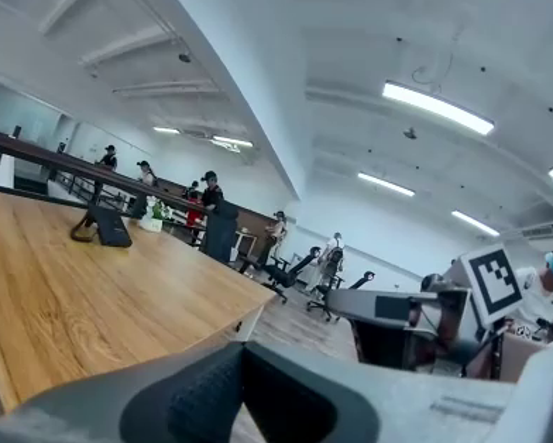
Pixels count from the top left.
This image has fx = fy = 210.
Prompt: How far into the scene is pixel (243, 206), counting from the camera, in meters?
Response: 5.871 m

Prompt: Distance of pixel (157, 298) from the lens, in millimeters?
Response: 462 mm

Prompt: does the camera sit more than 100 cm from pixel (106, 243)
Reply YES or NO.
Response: NO

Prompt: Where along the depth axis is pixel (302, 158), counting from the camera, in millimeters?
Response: 4804 mm

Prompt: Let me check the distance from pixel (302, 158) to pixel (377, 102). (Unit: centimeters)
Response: 204.1 cm

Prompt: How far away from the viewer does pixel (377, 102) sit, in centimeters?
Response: 309.0 cm

